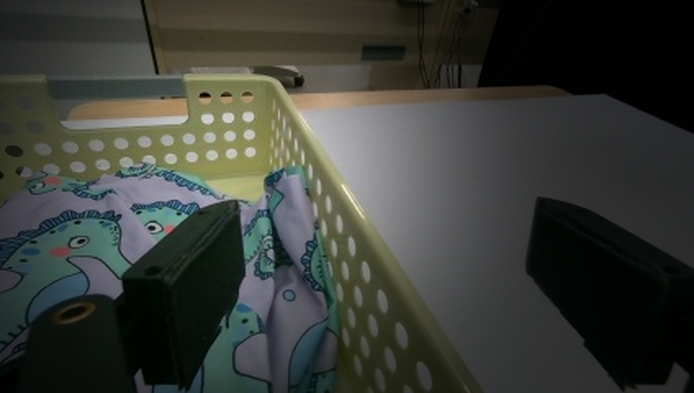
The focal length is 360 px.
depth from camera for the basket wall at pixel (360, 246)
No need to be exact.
15 centimetres
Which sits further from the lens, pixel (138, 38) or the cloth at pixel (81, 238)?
pixel (138, 38)
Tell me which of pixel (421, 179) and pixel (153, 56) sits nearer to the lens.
pixel (421, 179)
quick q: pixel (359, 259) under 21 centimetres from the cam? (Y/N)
Y
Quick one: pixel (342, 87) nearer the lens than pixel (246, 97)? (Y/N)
N
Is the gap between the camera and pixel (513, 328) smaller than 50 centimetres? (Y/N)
Y
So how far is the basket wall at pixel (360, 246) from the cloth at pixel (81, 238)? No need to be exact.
15 centimetres
